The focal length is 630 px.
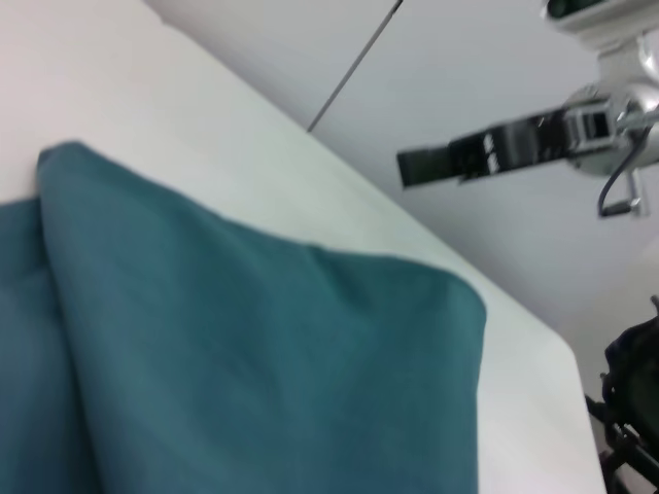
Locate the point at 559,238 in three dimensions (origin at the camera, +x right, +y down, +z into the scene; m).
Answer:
(0.267, -0.015, 0.713)

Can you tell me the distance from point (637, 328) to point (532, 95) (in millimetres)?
1641

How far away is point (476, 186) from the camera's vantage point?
0.722 m

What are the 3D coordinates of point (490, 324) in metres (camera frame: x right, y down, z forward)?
(0.159, 0.069, 0.596)

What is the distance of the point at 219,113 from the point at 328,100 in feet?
0.620

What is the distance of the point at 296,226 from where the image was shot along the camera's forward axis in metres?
0.489

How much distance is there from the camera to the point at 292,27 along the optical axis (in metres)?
0.725

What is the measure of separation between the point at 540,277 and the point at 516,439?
1.067 ft

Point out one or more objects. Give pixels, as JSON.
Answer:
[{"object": "shirt", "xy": [257, 359]}]

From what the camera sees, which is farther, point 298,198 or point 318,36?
point 318,36

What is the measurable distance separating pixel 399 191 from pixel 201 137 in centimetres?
29.9

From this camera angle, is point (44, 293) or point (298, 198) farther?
point (298, 198)

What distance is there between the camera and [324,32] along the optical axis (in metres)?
0.717

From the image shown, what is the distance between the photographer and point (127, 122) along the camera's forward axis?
1.478 ft

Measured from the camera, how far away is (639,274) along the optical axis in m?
2.276

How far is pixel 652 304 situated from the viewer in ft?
7.523

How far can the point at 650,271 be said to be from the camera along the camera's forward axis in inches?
89.26
